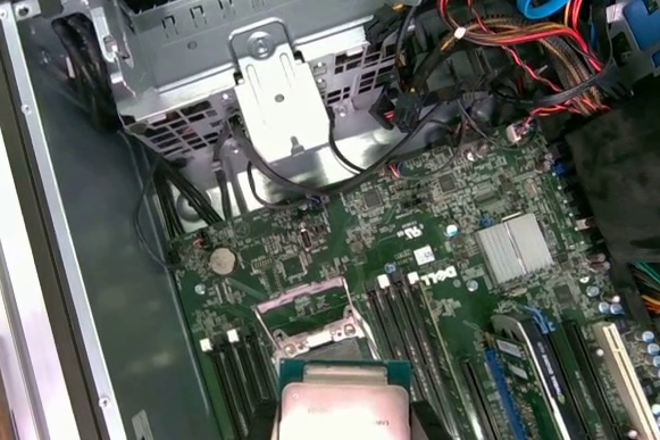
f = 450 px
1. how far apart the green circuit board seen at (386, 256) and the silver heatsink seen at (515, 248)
Around 9.4 centimetres.
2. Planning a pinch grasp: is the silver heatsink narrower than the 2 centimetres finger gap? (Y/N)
N.
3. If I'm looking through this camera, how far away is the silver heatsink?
The depth is 33.0 centimetres.
